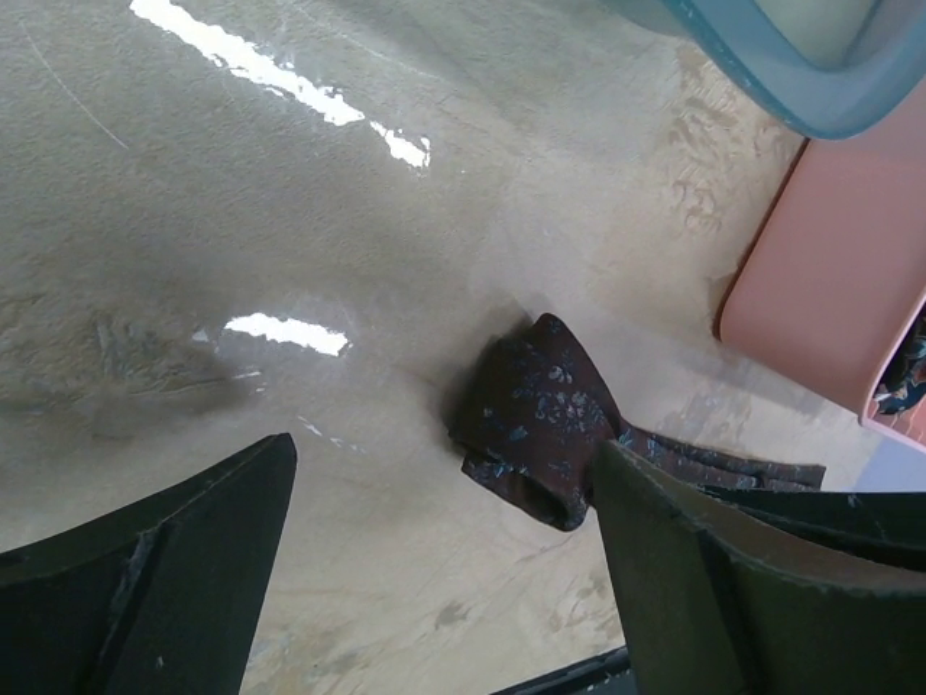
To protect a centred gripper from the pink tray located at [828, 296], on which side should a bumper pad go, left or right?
right
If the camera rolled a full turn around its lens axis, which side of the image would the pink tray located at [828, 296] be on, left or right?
right
